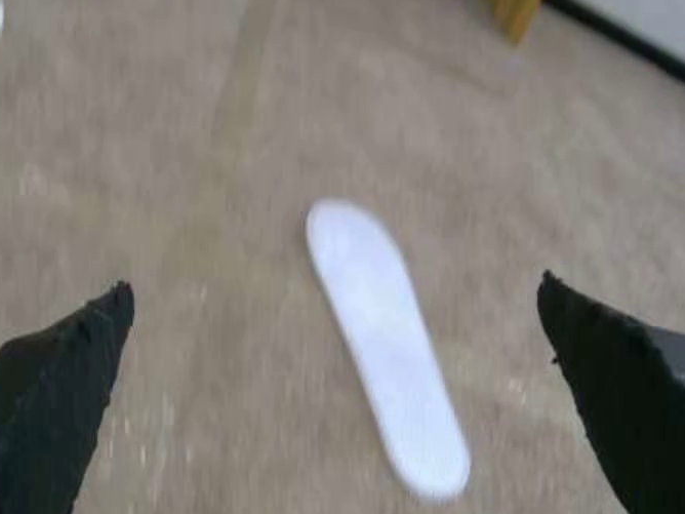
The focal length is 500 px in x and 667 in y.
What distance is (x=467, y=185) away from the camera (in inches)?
28.95

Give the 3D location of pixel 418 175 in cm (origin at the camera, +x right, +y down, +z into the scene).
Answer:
(10.1, -8.1, 69.5)

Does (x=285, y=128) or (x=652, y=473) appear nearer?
(x=652, y=473)

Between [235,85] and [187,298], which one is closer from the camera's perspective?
[187,298]

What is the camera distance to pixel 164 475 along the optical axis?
31.7 cm

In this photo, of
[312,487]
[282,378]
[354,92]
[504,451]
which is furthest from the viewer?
[354,92]

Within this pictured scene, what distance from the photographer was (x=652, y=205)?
98.5 cm

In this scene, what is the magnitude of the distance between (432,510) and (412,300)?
180 millimetres

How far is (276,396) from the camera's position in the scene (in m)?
0.392

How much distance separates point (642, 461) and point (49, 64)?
59.3 centimetres

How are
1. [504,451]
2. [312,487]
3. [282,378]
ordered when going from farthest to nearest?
1. [504,451]
2. [282,378]
3. [312,487]

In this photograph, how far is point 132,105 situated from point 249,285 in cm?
22.3

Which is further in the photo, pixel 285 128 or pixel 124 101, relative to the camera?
pixel 285 128

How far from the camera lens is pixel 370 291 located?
505 mm

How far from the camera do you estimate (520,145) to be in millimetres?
904

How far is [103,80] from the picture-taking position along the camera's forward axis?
0.540 metres

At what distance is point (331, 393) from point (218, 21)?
1.620 feet

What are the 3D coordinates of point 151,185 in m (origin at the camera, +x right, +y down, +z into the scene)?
(-0.187, -0.052, 0.474)

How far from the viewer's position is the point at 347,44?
86.0 centimetres

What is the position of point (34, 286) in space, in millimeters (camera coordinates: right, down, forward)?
(-235, 16, 359)

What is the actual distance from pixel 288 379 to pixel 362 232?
19.1 centimetres

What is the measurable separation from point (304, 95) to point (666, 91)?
1360mm

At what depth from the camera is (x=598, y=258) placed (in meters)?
0.767
